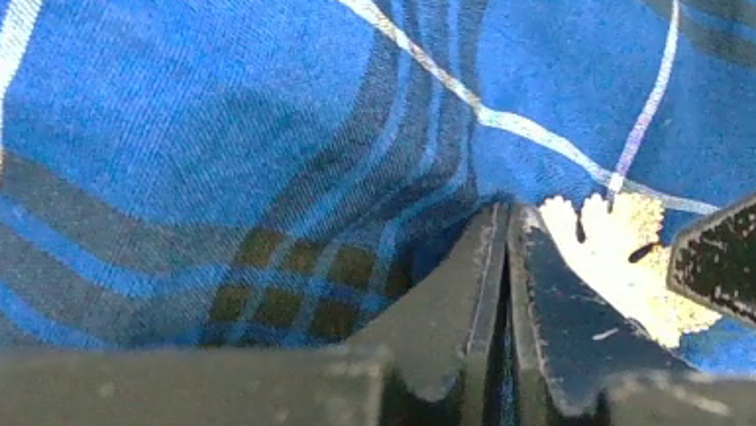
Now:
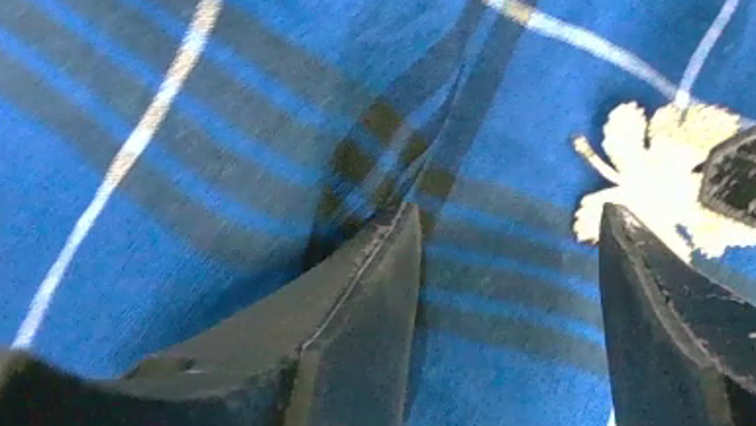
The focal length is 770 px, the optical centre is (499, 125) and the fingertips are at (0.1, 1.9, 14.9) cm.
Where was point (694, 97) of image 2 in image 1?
[630, 181]
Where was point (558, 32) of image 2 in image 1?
[497, 120]
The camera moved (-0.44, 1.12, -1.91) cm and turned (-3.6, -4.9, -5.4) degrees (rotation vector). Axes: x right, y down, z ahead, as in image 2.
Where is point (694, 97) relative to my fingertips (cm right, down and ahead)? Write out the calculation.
Same point in image 1: (630, 181)
Lens distortion: small
With the camera's turn undone = (630, 181) rotated by (3.6, 4.9, 5.4) degrees = (695, 149)
Shift in y = 149 - 97 = 52 px
Pixels from centre = 149 - 125 = 24 px
Depth = (focal length · move down - pixels from centre · move ahead) / shift = (770 · 1.12 - 24 · (-1.91)) / 52 = (862.4 - (-45.84)) / 52 = 908.24 / 52 = 17.5 cm
Right of the camera = (x - centre x) · depth / focal length = (694 - 499) · 17.5 / 770 = 4.4 cm
Down from the camera = (y - centre y) · depth / focal length = (97 - 125) · 17.5 / 770 = -0.6 cm
From the fingertips = (right, down, depth) - fingertips = (4.4, -0.6, 17.5) - (0.1, 1.9, 14.9) = (4.3, -2.5, 2.6) cm
Is that point where the fingertips would close? no
